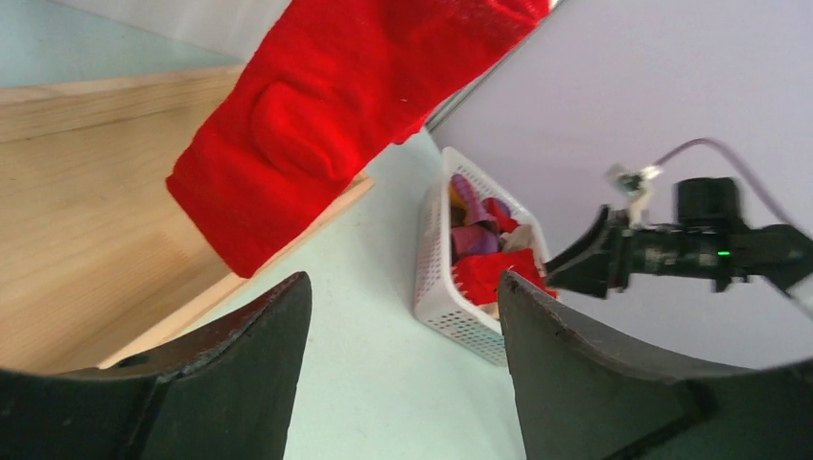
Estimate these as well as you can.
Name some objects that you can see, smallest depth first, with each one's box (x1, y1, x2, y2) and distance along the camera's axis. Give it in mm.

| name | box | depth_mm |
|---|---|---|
| wooden box | [0, 67, 250, 373] | 339 |
| white plastic basket | [414, 148, 549, 366] | 523 |
| purple cloth | [451, 173, 495, 225] | 582 |
| purple cloth | [451, 224, 499, 259] | 591 |
| beige cloth | [500, 225, 534, 252] | 642 |

